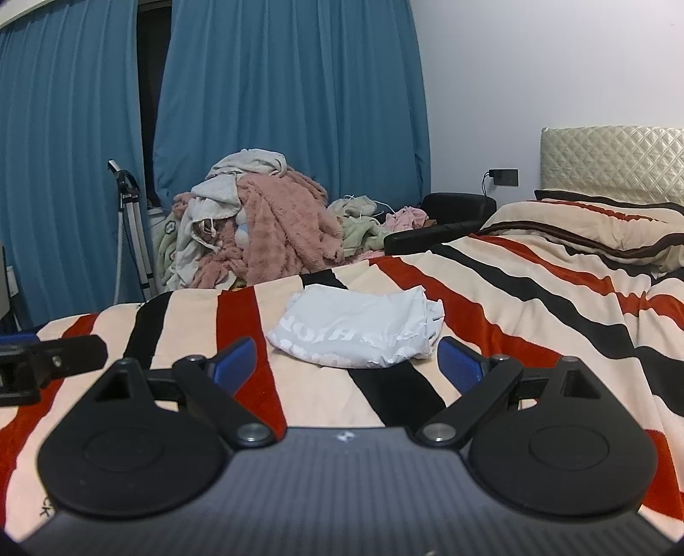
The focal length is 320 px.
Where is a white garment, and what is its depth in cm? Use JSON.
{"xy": [328, 327], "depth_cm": 52.3}
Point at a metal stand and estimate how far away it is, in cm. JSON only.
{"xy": [129, 192], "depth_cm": 116.6}
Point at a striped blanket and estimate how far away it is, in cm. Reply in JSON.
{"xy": [523, 294], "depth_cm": 59.8}
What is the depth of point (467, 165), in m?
1.704
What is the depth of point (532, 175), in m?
1.297
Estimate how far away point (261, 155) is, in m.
1.355
